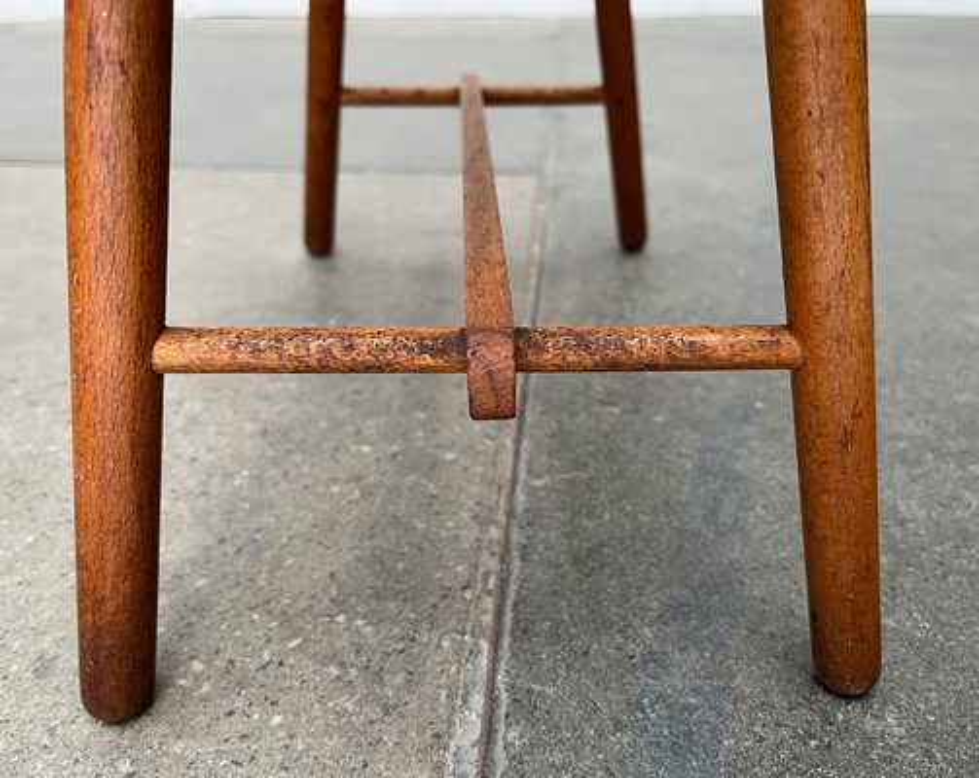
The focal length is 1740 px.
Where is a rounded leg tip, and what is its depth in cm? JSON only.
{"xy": [117, 707], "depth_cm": 61.0}
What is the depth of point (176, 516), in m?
0.743
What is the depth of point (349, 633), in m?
0.661
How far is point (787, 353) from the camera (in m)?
0.596
